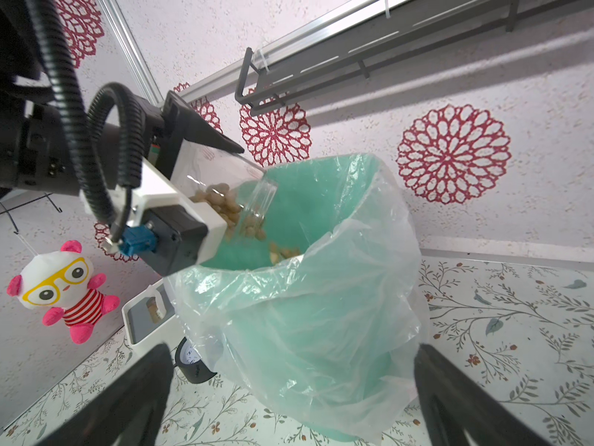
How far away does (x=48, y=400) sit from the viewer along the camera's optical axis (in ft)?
1.653

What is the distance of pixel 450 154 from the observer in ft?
1.431

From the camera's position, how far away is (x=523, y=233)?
44.0 cm

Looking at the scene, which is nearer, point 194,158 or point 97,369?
point 194,158

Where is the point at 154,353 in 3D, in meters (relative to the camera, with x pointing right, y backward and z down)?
(-0.049, -0.086, 0.042)

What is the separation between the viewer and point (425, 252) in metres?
0.519

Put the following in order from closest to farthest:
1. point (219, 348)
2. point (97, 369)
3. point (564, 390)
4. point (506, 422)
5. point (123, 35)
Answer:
point (506, 422), point (219, 348), point (564, 390), point (97, 369), point (123, 35)

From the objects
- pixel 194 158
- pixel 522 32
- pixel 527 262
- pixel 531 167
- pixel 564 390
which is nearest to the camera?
pixel 194 158

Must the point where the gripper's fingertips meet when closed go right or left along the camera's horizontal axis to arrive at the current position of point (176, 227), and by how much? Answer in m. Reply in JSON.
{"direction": "left", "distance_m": 0.066}

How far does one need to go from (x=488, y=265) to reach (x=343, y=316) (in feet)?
1.275

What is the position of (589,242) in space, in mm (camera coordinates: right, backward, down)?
(462, -398, 28)

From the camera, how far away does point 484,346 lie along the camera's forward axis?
33.4 centimetres

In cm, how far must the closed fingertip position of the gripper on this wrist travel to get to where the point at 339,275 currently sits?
7.3

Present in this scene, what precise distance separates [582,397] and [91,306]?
2.727 feet

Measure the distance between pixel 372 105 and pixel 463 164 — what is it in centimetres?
18.6

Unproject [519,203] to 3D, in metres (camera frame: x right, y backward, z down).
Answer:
(0.373, -0.421, -0.030)

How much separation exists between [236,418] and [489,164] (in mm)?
540

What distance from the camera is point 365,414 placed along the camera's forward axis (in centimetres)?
22.4

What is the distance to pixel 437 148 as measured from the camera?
44.2cm

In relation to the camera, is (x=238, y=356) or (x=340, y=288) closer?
(x=340, y=288)

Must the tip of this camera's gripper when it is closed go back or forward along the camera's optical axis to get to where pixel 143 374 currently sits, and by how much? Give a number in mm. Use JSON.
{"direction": "back", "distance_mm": 17}

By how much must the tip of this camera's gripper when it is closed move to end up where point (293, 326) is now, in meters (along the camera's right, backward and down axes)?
(-0.002, -0.083, 0.020)

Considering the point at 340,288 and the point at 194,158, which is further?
the point at 194,158

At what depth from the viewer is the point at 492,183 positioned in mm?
427

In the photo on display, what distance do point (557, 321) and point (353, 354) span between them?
32.3 cm

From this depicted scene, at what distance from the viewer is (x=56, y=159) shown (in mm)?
155

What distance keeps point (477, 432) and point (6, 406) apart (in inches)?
34.98
